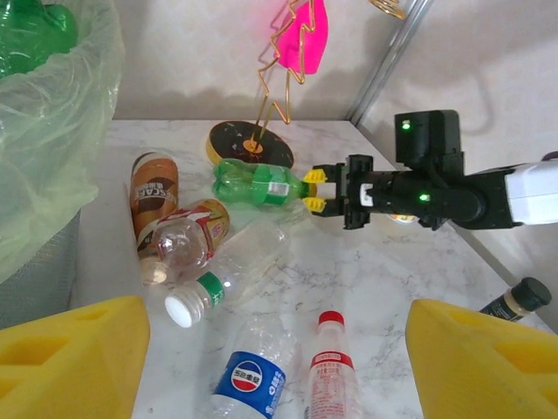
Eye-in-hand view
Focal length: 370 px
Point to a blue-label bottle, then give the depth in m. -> (249, 383), 0.313 m
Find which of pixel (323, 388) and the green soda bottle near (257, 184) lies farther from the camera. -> The green soda bottle near (257, 184).
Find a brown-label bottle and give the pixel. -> (154, 194)
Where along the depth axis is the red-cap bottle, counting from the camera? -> Around 0.353 m.
